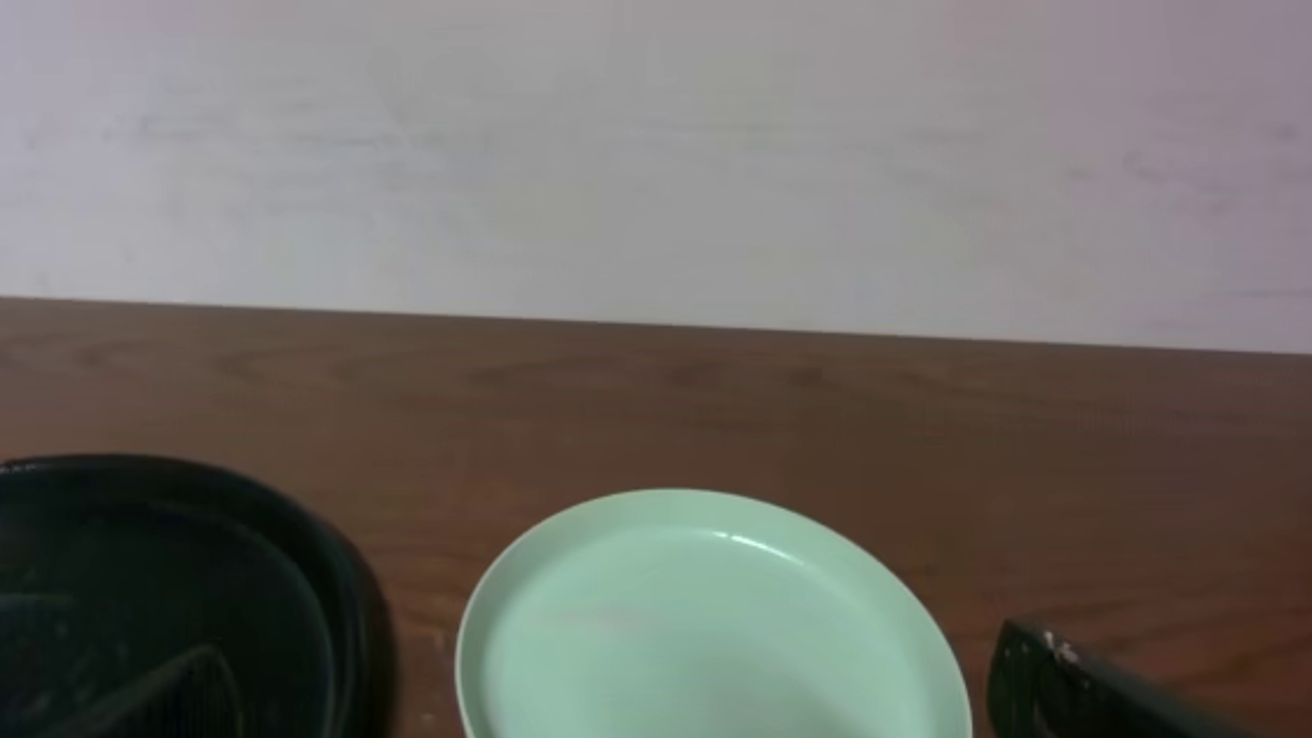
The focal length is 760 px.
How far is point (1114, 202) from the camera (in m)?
0.538
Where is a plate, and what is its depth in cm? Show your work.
Position in the image: (715, 692)
Edges: (458, 666), (957, 666)
Size in the image = 957 - 458 = 499 px
True size: about 18.3 cm
Distance from the camera = focal length * true size / size in the image = 760 * 18.3 / 499 = 27.9 cm
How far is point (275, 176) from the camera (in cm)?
58.3
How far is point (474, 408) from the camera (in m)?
0.496
